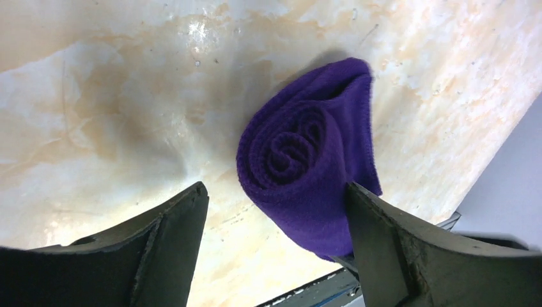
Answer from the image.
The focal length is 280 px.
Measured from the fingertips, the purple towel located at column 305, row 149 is three centimetres away.
